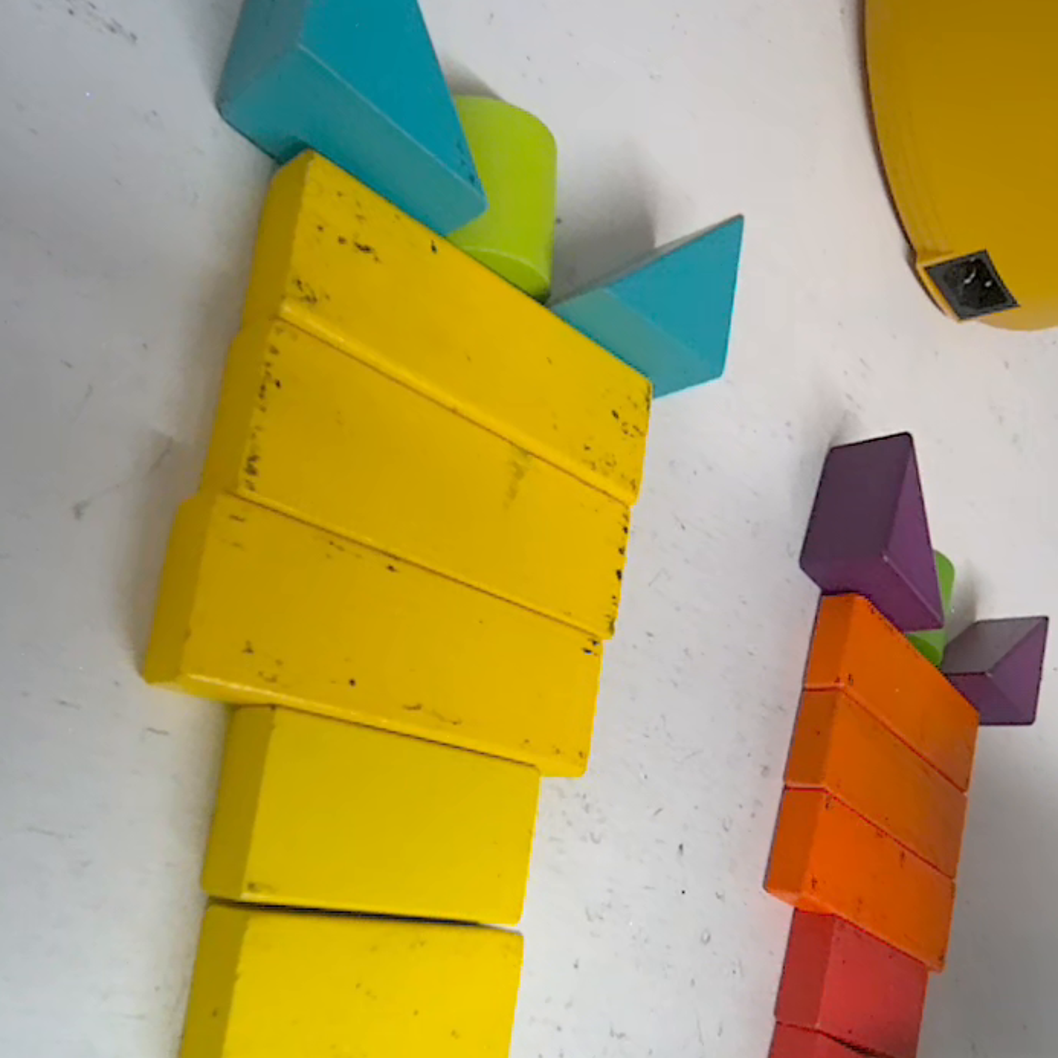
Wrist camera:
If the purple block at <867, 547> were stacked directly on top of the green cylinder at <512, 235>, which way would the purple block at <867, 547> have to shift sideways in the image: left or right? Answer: Left.
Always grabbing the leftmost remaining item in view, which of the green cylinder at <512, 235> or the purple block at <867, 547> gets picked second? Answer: The purple block.
